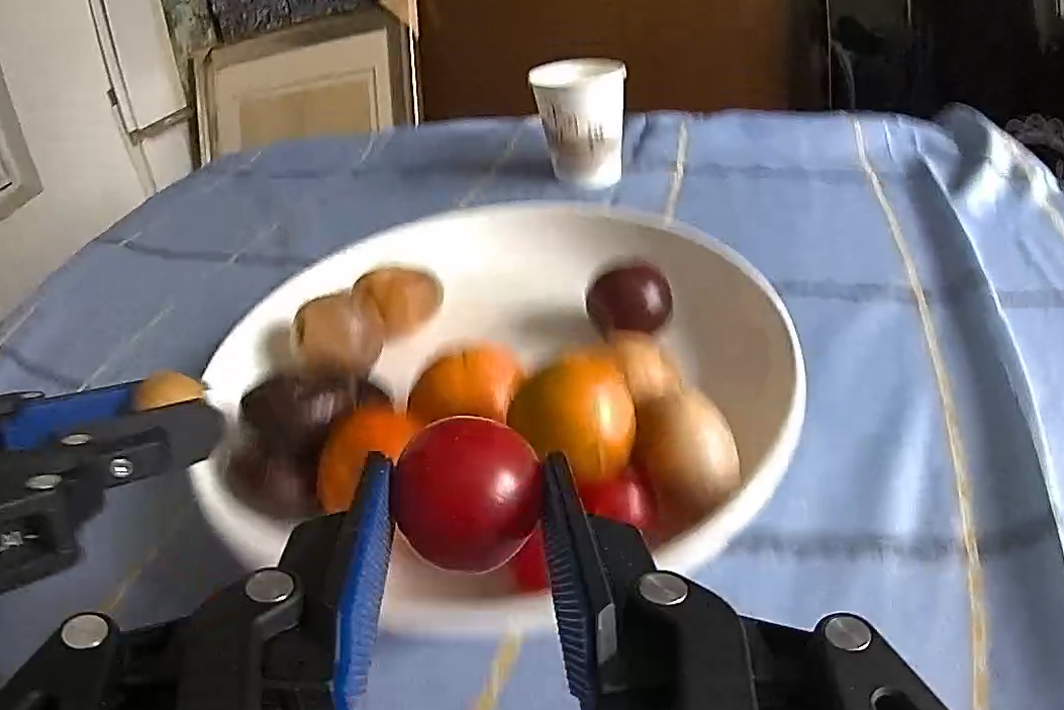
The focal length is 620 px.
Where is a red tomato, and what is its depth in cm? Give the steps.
Pixel: (467, 483)
Opposite edges: (462, 571), (471, 416)
Size in the image = √((471 - 462)² + (571 - 416)²) = 155 px
Physical size ≈ 3.1 cm
Depth = focal length · physical size / size in the image = 620 · 3.1 / 155 = 12.4 cm
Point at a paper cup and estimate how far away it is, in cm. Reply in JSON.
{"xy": [579, 91], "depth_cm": 41.7}
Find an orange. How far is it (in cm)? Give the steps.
Pixel: (574, 407)
Opposite edges: (538, 372), (628, 456)
Size in the image = √((628 - 538)² + (456 - 372)²) = 123 px
Physical size ≈ 3.5 cm
Depth = focal length · physical size / size in the image = 620 · 3.5 / 123 = 17.6 cm
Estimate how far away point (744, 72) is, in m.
1.08
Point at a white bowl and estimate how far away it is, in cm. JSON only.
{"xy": [517, 269], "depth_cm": 34.6}
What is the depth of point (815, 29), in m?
0.98
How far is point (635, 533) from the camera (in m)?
0.10
